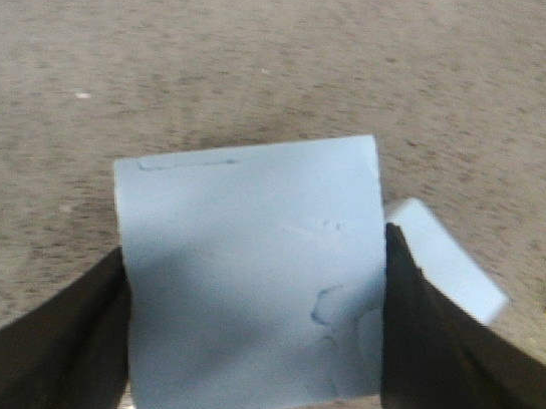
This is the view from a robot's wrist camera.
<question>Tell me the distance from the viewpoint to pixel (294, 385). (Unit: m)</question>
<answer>0.112</answer>
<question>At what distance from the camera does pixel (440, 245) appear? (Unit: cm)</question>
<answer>20.5</answer>
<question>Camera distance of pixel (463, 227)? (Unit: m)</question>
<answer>0.271</answer>
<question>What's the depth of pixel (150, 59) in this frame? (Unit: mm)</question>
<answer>261</answer>
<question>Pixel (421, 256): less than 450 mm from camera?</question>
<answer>Yes</answer>
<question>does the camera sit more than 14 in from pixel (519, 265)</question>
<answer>No</answer>
